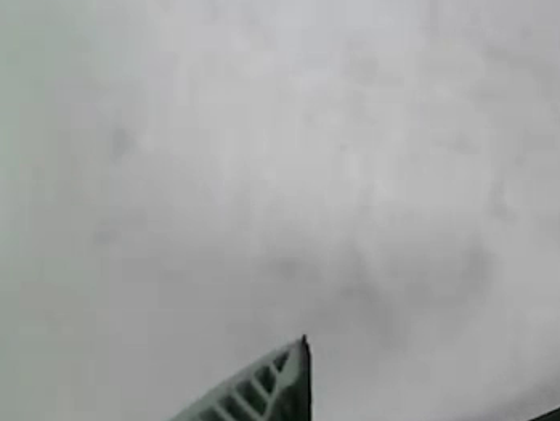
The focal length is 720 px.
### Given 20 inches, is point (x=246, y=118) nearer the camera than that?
Yes

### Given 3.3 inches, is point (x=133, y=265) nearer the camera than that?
No

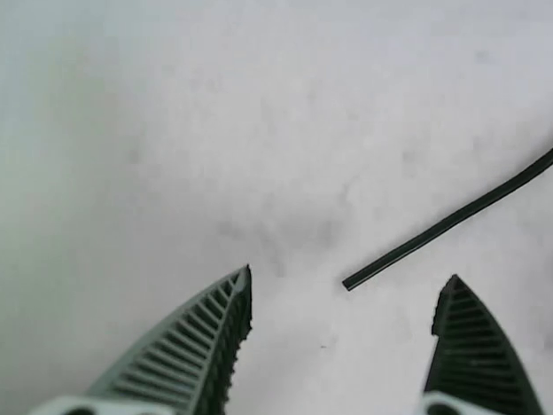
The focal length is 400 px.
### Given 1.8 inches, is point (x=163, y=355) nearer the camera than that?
No

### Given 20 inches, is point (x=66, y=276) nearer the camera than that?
Yes

